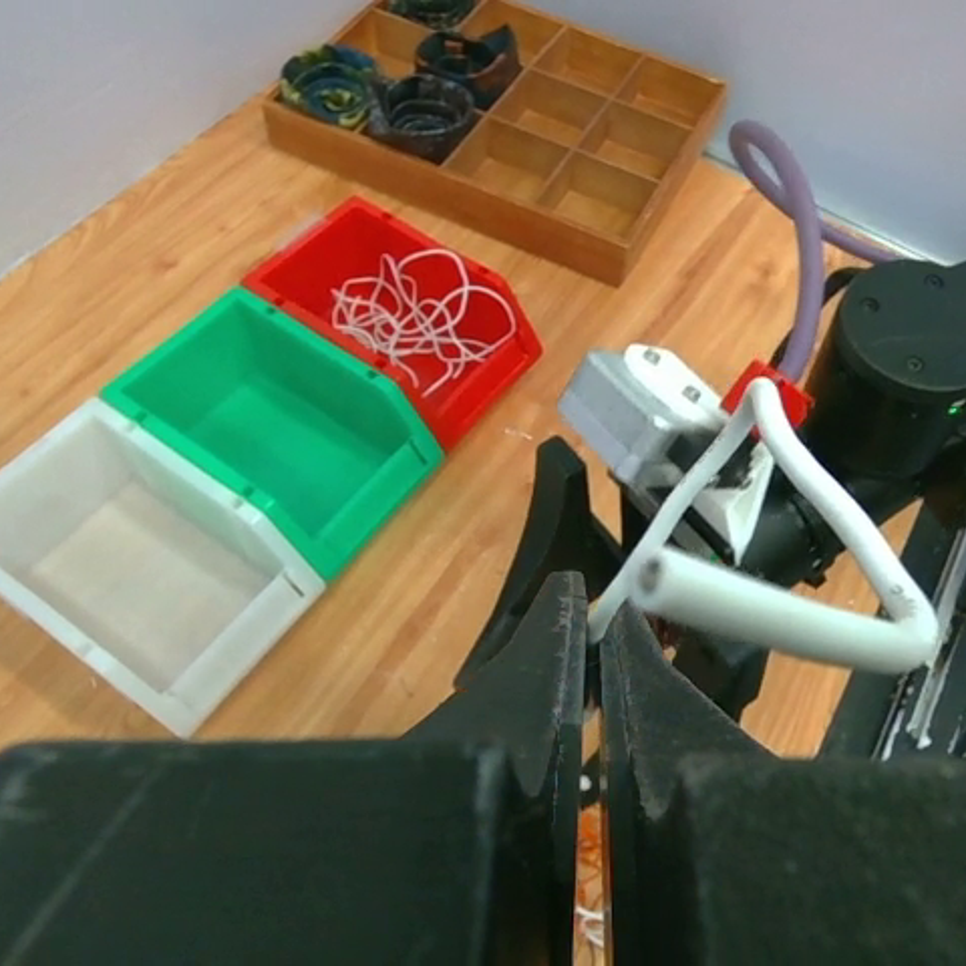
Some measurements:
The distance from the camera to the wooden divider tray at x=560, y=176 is 759 mm.
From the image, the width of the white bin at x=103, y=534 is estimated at 120 mm.
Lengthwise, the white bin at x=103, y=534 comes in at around 185 mm.
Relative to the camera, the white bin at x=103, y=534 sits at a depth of 573 mm.
